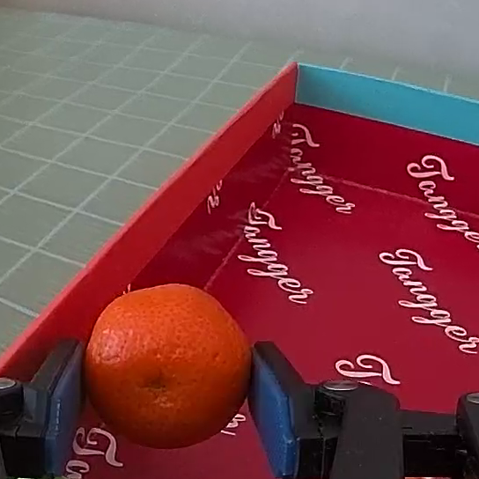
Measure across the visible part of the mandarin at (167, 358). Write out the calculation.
Physical size ≈ 3.2 cm
Opposite edges: (167, 284), (167, 447)
Apparent size = 447 - 284 = 163 px
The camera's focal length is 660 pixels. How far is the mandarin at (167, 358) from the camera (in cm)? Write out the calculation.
Depth = focal length × physical size / apparent size = 660 × 3.2 / 163 = 13.0 cm
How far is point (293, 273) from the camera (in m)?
0.258
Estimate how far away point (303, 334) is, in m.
0.228
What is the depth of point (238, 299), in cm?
24.6
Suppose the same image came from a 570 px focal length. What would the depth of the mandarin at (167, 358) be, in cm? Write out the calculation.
Depth = focal length × physical size / apparent size = 570 × 3.2 / 163 = 11.2 cm
